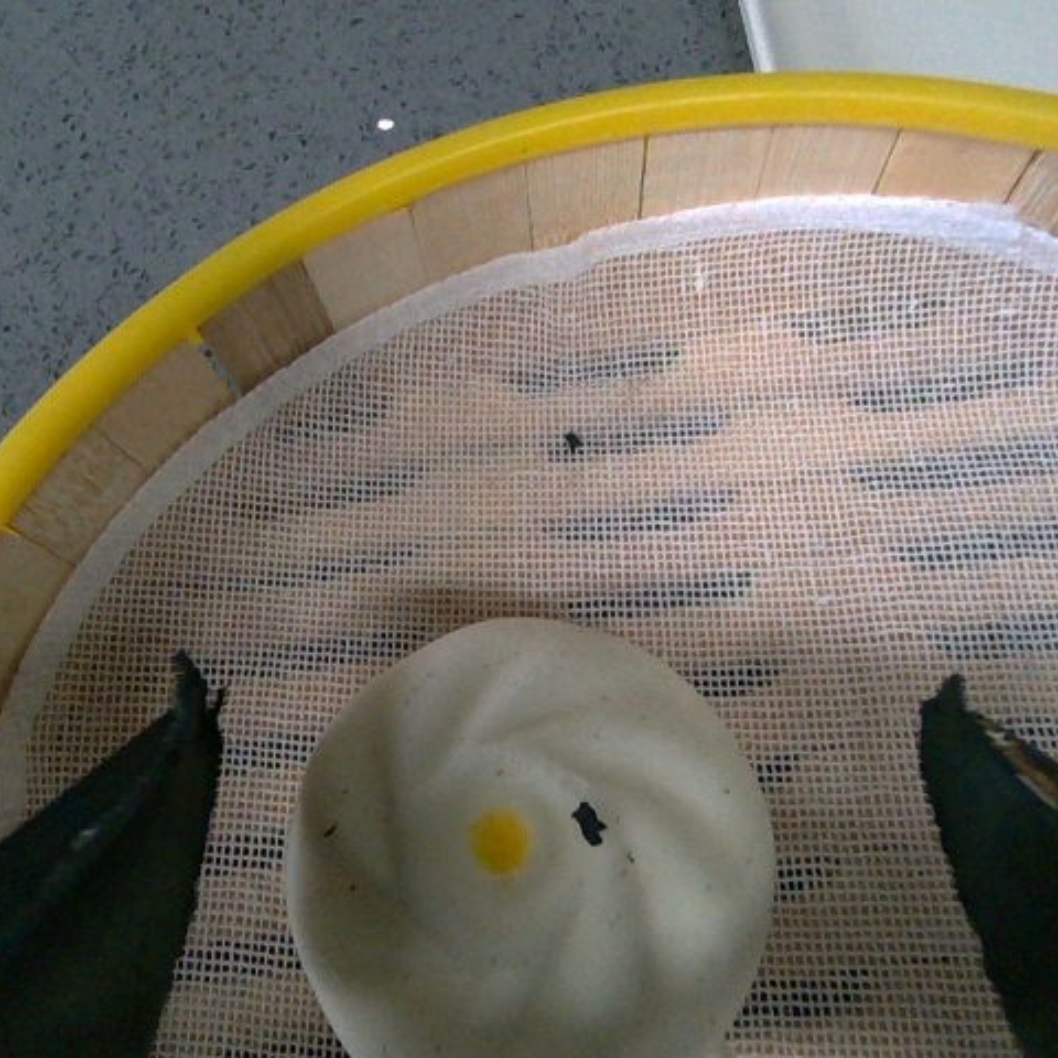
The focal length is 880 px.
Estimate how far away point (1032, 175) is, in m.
0.121
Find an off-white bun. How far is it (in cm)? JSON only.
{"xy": [607, 948], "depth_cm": 8.7}
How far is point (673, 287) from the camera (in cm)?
14.2
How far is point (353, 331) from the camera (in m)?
0.139
